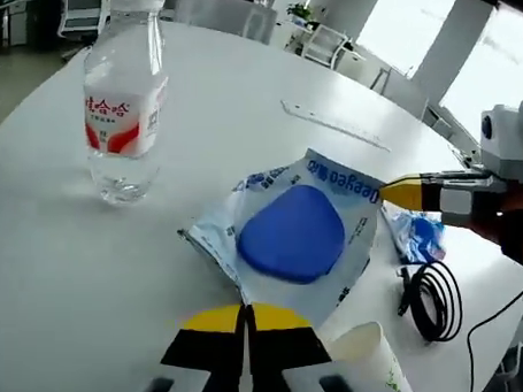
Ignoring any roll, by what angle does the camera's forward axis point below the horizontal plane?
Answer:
Approx. 43°
